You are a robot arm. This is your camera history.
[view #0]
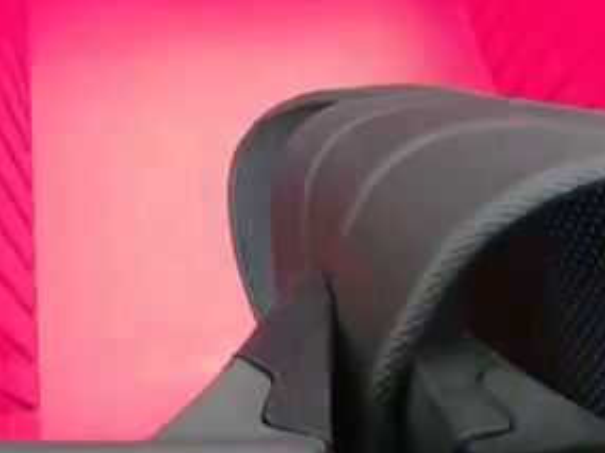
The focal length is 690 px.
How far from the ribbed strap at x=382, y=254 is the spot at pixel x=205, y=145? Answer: ~44.6 cm
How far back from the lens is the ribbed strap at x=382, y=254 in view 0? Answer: ~8.5 cm
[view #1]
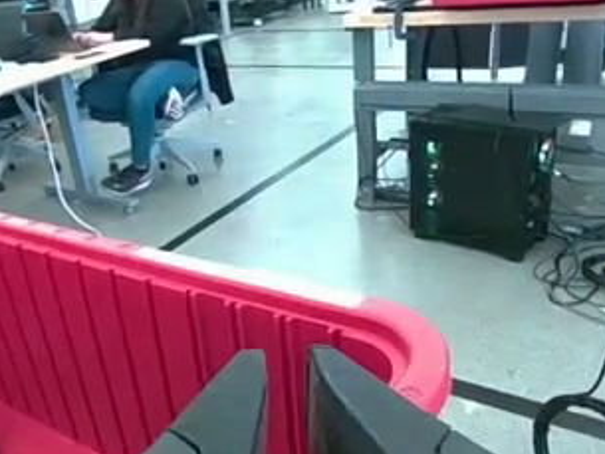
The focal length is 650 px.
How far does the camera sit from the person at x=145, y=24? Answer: ~307.4 cm
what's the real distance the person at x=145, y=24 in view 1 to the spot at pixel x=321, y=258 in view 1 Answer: ~148.7 cm
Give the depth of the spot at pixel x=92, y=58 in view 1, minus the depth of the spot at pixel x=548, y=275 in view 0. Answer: 262.4 cm
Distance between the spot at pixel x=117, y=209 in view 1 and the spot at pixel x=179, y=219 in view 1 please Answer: ~35.7 cm
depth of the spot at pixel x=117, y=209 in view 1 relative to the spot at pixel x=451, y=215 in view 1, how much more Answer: ~43.1 cm
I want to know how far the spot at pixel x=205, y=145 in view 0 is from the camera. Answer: ~51.8 cm
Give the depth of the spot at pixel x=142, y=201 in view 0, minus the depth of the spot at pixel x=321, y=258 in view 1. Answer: -200.7 cm
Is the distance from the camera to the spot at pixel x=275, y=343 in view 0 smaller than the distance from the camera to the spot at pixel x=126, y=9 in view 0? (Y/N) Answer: Y
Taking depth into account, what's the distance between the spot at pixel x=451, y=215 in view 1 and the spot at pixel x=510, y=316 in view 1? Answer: ~61.5 cm
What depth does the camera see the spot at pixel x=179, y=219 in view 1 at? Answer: ~293.3 cm
